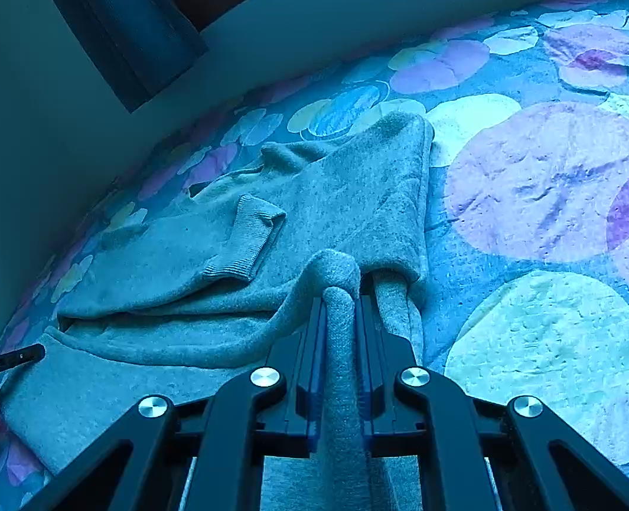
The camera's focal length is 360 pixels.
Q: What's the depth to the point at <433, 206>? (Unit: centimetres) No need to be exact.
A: approximately 26 cm
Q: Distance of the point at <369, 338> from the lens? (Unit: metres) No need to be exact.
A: approximately 0.10 m
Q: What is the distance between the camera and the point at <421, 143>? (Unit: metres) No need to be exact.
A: approximately 0.28 m
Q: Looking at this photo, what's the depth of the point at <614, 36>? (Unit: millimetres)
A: approximately 254 mm
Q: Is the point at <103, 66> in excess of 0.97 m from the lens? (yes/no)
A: no
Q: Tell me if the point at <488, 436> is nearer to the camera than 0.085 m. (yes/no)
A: yes
